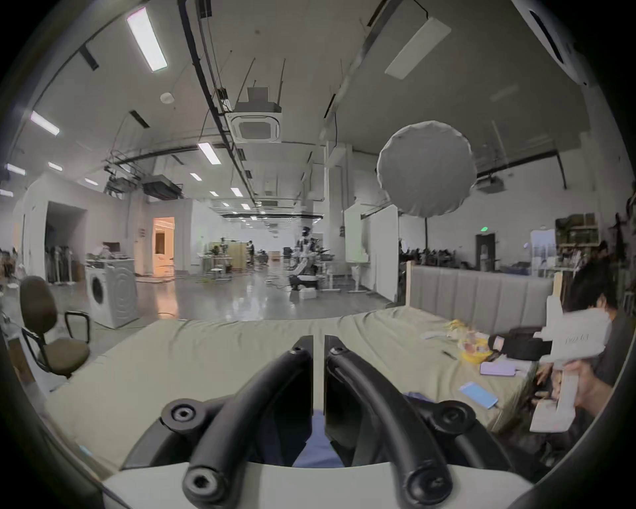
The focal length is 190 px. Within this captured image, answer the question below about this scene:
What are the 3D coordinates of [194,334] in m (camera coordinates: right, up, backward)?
(-0.715, -0.454, -0.875)

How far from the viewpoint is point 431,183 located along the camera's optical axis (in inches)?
49.67

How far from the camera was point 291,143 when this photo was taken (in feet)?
20.253

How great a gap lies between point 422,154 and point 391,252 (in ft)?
7.433

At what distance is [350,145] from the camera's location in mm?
6242

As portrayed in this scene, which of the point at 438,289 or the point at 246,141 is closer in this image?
the point at 438,289

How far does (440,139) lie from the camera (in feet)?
3.310

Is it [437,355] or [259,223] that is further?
[259,223]

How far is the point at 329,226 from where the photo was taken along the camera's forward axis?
6364 millimetres

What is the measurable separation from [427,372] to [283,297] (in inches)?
137.59

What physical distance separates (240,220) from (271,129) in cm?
495.2

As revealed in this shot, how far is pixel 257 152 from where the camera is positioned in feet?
21.541

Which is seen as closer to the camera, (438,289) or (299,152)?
(438,289)

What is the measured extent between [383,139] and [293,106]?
3.340 m

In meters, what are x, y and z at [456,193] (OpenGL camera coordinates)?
(1.129, 0.511, -1.224)

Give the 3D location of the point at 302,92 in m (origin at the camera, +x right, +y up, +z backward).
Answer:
(-0.410, 4.327, -3.770)

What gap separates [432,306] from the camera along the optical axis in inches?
46.70

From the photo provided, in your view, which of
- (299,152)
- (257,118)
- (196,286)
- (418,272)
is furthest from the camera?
(299,152)

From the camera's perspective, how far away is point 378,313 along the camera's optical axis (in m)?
1.340

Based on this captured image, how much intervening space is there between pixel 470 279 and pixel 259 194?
8.159 m

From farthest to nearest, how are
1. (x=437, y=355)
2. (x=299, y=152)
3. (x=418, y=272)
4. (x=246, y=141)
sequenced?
(x=299, y=152), (x=246, y=141), (x=418, y=272), (x=437, y=355)

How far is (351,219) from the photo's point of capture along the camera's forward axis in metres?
4.768

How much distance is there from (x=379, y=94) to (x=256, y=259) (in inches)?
277.96
